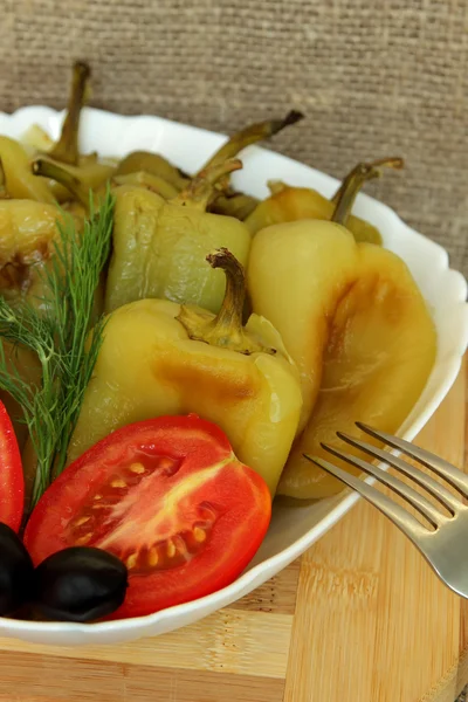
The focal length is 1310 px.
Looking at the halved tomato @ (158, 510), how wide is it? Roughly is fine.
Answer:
about 2 inches
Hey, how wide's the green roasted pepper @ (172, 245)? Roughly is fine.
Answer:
about 2 inches
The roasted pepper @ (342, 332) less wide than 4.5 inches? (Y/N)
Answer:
Y
